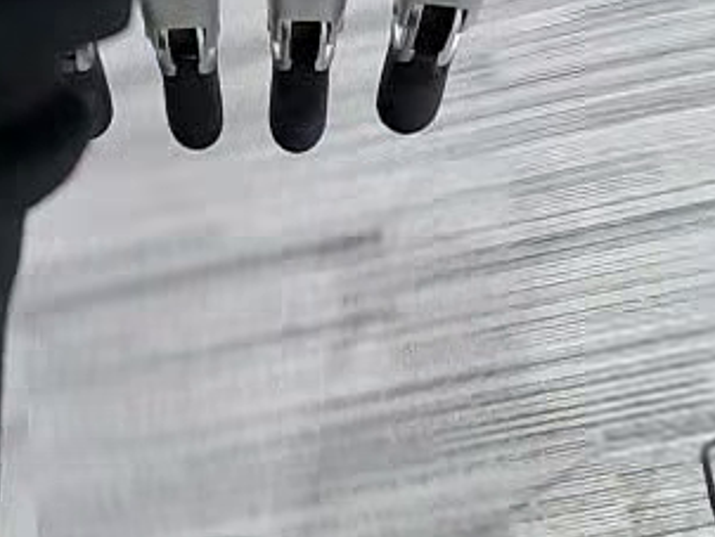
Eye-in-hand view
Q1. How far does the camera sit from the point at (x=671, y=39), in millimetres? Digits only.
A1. 680

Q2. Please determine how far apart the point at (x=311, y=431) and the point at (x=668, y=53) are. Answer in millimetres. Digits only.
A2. 430

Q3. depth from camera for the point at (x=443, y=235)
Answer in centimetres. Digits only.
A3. 62.7

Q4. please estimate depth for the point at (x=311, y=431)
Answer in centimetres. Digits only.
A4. 57.9

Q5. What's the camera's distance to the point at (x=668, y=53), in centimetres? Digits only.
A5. 67.6

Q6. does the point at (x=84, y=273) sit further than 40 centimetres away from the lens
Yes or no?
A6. Yes

